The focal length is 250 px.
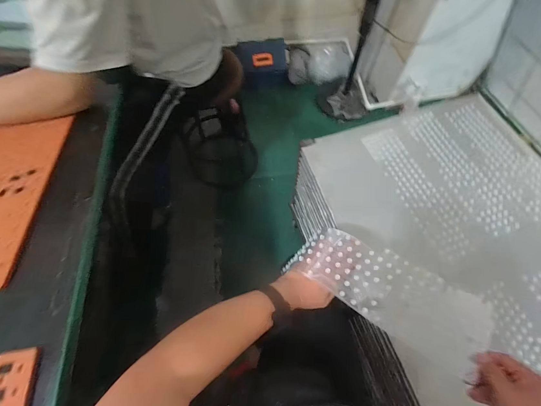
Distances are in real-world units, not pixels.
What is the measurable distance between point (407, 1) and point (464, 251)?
1.181 m

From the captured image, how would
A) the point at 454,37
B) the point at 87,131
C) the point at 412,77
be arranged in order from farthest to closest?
the point at 412,77, the point at 454,37, the point at 87,131

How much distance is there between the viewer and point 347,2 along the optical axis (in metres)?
1.403

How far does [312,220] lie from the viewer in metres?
0.864

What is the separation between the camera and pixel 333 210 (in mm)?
703

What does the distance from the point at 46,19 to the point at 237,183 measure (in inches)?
35.63

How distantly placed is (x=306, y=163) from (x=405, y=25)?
3.328 ft

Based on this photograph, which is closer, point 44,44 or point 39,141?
point 44,44

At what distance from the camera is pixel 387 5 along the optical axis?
124.5cm

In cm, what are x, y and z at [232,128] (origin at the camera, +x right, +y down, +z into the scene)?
(-17.9, -35.2, 119.9)

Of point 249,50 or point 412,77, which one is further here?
point 249,50

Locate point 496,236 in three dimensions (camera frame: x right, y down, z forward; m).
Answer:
(0.560, 0.084, 0.627)

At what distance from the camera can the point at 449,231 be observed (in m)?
0.647

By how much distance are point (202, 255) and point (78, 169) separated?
30.72 inches

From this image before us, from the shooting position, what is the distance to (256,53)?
152.3 cm

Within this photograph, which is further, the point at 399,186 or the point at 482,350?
the point at 399,186

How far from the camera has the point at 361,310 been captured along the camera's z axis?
0.416 metres

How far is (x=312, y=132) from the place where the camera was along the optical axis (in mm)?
1470

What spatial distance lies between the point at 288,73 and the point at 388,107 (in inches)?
25.28

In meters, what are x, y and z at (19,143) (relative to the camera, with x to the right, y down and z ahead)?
(-0.461, -0.109, 0.465)

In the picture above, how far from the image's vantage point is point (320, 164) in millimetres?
751

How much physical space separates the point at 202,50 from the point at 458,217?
2.651 feet

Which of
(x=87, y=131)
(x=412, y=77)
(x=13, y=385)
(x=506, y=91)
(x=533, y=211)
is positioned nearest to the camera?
(x=13, y=385)
